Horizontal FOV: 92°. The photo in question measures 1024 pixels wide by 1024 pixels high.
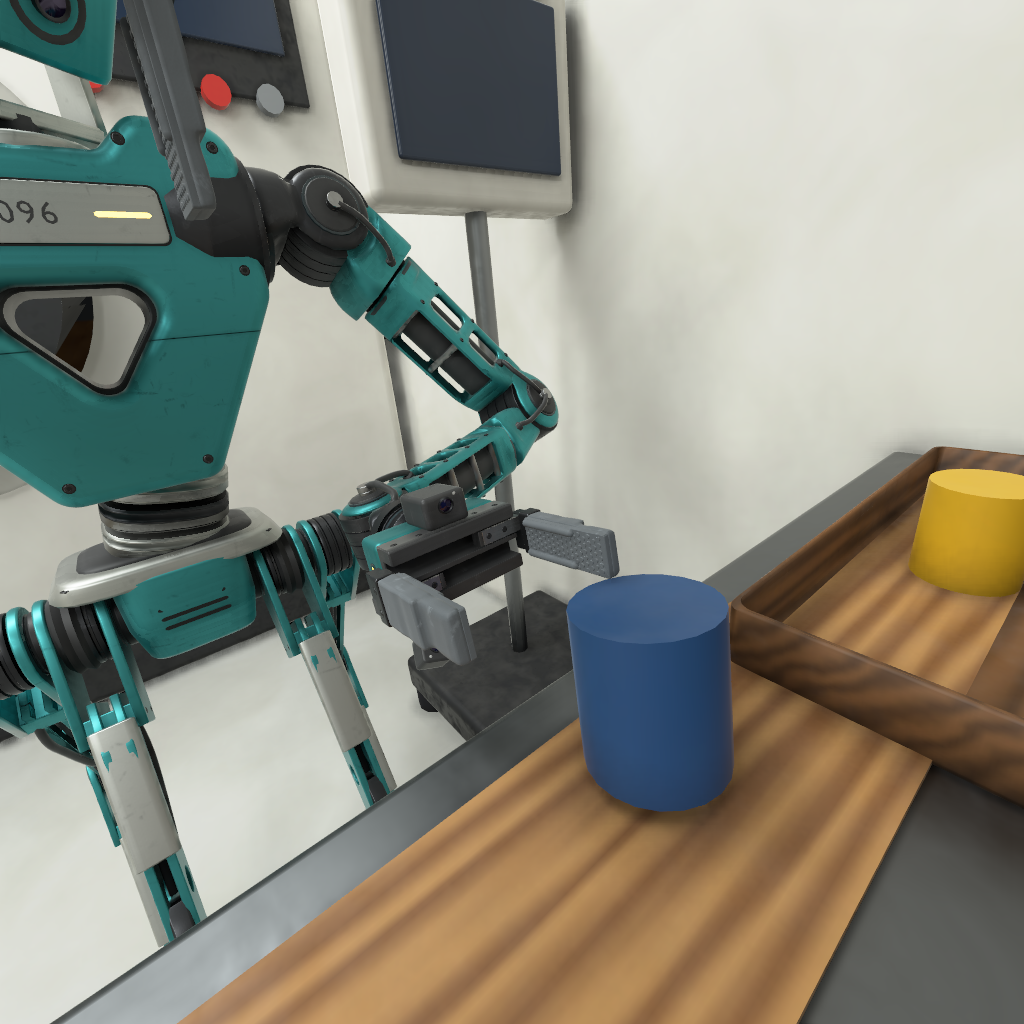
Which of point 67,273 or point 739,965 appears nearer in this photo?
point 739,965

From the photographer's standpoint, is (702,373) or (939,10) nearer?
(939,10)

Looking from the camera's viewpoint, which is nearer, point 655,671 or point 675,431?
point 655,671

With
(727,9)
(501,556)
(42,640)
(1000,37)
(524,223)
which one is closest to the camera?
(501,556)

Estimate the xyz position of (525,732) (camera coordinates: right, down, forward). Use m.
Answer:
(0.009, 0.139, 0.310)

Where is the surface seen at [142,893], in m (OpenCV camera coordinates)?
(-0.529, 0.546, 0.703)

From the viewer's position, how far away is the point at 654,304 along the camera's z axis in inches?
38.97

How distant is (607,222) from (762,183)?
32.0 centimetres

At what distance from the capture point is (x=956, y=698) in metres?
0.244

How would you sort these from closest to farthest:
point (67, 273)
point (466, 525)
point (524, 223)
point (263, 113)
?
point (466, 525) → point (67, 273) → point (524, 223) → point (263, 113)

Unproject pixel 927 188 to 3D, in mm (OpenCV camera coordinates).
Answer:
(539, -420, 637)

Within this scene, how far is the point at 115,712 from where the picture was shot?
0.489 m

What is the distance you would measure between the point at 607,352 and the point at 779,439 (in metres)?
0.424

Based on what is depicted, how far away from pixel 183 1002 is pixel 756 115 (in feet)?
3.642

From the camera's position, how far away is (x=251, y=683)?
5.028 ft

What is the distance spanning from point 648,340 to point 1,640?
3.493 ft

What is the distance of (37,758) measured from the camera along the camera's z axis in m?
1.325

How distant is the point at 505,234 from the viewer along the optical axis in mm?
1257

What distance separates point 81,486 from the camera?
418mm

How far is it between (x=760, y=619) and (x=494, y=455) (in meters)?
0.321

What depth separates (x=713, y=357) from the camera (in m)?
0.928

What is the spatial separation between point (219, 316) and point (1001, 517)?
2.171 ft

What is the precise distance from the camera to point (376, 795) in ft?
1.915
